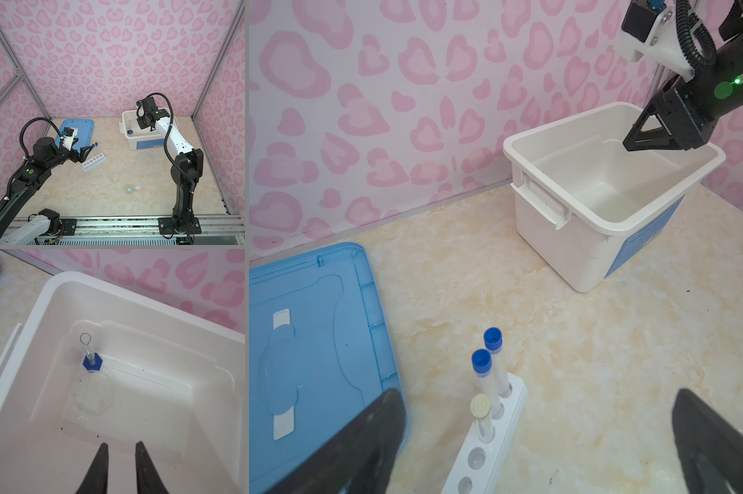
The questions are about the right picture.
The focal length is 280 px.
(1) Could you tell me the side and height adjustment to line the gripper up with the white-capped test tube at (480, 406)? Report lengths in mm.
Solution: left: 38 mm / down: 102 mm
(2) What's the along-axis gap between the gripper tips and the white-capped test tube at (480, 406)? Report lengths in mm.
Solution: 71 mm
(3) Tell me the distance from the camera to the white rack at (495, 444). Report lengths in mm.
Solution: 282 mm
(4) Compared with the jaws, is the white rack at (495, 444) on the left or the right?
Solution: left
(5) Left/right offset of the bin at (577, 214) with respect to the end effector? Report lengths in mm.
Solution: right: 57 mm
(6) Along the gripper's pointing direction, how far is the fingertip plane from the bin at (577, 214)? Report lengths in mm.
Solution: 260 mm
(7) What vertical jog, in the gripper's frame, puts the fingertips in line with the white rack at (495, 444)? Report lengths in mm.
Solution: down: 207 mm
